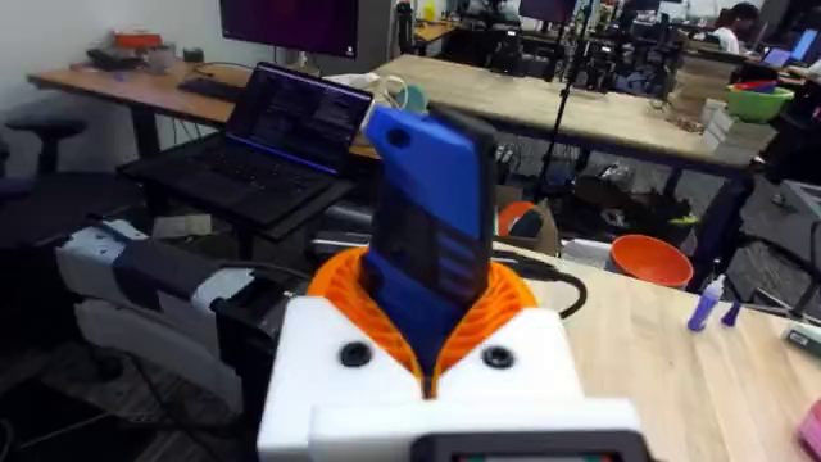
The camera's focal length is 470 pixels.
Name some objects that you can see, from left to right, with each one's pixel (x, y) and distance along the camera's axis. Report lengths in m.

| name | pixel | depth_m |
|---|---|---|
| black keyboard | [202, 86] | 1.706 |
| black keyboard | [240, 164] | 0.939 |
| black laptop | [289, 135] | 0.987 |
| computer monitor | [329, 27] | 1.657 |
| cardboard box | [547, 243] | 1.010 |
| orange bowl | [640, 257] | 0.954 |
| green bowl | [748, 105] | 1.750 |

